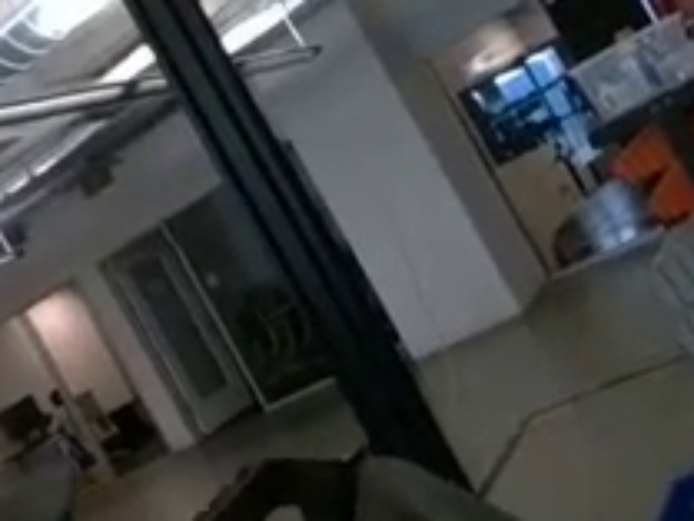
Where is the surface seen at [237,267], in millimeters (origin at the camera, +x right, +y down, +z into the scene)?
(-557, 34, 5373)

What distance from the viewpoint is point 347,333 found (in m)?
0.711

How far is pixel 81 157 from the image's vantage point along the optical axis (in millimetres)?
5356

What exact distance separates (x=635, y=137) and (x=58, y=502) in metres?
2.832

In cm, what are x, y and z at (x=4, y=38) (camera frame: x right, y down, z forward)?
(-138.1, -91.0, 421.5)

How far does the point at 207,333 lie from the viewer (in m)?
5.355

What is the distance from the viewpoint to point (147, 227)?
5.374 meters

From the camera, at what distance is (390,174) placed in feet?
18.239

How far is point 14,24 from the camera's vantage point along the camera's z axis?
4.195 metres

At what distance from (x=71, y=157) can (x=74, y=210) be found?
0.271 metres

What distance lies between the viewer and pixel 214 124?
70.5 cm

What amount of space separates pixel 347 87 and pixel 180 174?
953mm

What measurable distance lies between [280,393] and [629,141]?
9.521ft

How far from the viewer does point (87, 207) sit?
535.5cm

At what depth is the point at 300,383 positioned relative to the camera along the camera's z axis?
212.65 inches

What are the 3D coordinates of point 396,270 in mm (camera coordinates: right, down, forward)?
(222, 55, 5573)
